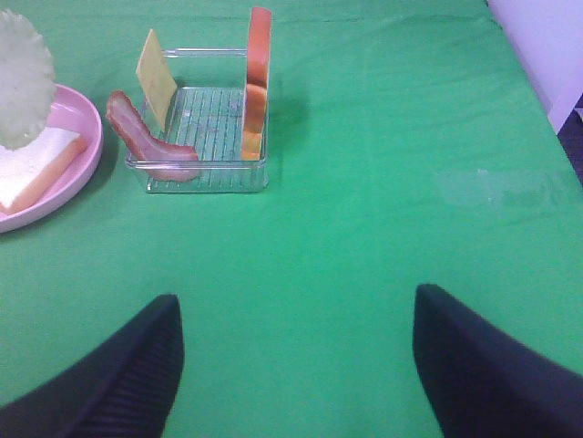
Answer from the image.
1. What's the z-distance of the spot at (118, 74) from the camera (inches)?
23.2 inches
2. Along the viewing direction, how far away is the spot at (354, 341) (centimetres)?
36.7 centimetres
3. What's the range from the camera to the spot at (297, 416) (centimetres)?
33.2 centimetres
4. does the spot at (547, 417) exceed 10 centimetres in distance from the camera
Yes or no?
no
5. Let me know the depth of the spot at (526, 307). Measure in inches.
15.2 inches
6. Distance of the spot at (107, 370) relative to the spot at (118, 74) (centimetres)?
57.5 centimetres
